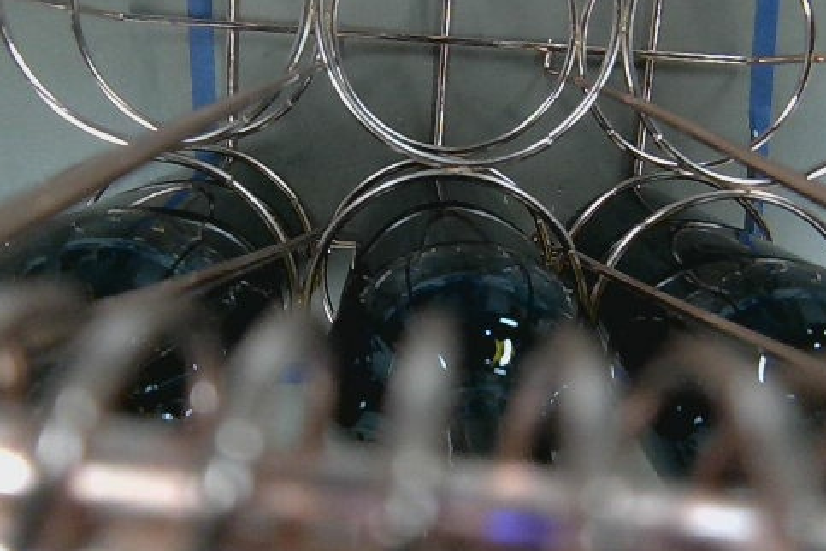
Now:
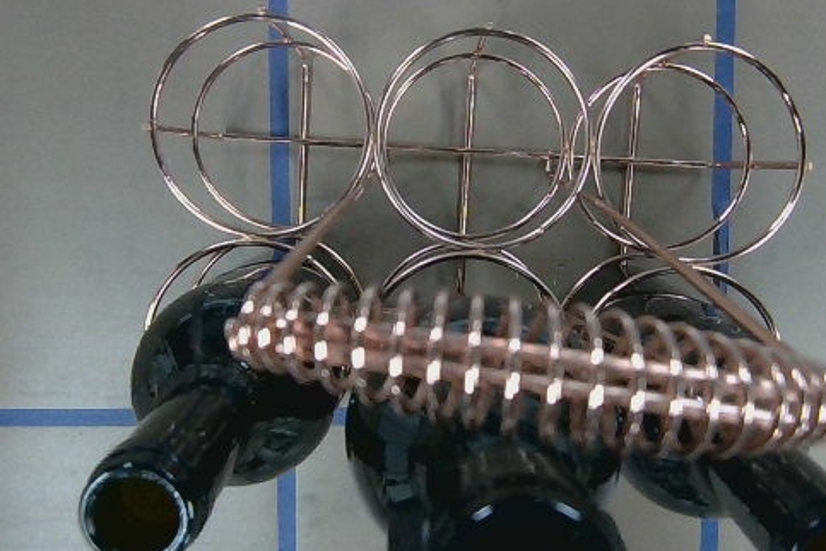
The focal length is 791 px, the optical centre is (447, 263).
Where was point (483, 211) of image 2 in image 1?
[465, 118]
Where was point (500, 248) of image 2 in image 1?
[488, 166]
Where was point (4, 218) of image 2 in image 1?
out of view
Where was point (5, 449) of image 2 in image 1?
out of view
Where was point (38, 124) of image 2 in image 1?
out of view
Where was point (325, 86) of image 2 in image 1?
out of view
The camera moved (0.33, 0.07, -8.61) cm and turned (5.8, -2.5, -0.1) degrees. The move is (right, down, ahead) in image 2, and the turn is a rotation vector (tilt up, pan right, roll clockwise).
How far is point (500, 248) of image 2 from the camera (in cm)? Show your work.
Match in image 1: (488, 166)
Lens distortion: small
Without the rotation = (488, 166) rotated by (-5.8, 2.5, 0.1) degrees = (522, 246)
Disparity in x = 522 - 500 = 22 px
Pixels from centre = 522 - 447 = 75 px
Depth = (focal length * move right - pixels from centre * move ahead) / disparity = (791 * 0.33 - 75 * (-8.61)) / 22 = (261.03 - (-645.75)) / 22 = 906.78 / 22 = 41.2 cm
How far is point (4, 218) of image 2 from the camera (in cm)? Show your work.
Match in image 1: out of view, so can't triangulate
Depth: about 42.3 cm
